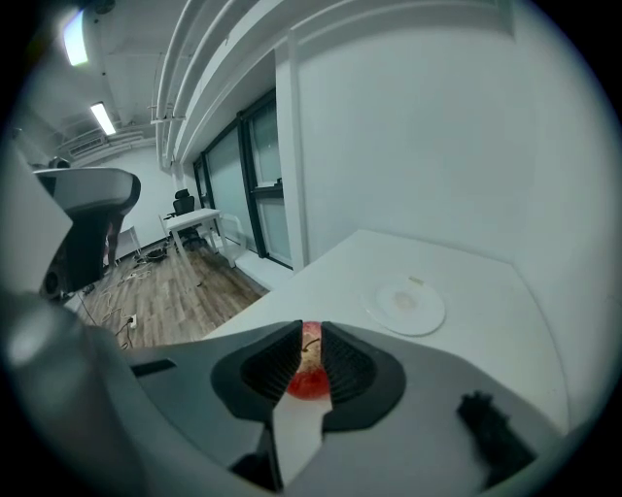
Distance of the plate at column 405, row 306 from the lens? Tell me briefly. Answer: It's roughly 0.227 m from the lens.
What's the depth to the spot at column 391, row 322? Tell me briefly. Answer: Around 0.204 m.
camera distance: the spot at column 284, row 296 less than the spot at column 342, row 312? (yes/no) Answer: No
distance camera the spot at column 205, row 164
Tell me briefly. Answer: 2.189 m.
